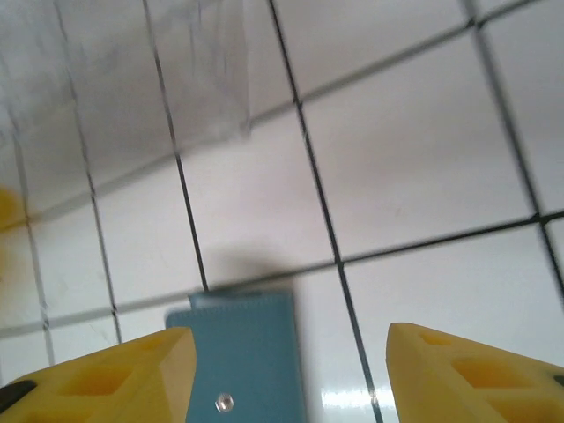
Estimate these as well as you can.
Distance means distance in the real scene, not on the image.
What's the spatial distance between point x=334, y=31 and point x=250, y=198? Roughly is fine. Answer: 11 cm
Which has the larger distance to the camera, point x=547, y=408 or point x=56, y=262? Answer: point x=56, y=262
closer to camera: point x=126, y=109 or point x=365, y=218? Answer: point x=365, y=218
In three-dimensional space, how far apart are point x=365, y=218 and point x=547, y=408? Roughly is fine. Answer: 14 cm
depth from camera for point x=250, y=198
Roughly is fine. Answer: 23 cm
whether point x=455, y=83 is farther from the viewer than point x=334, y=31
True or false? Answer: false
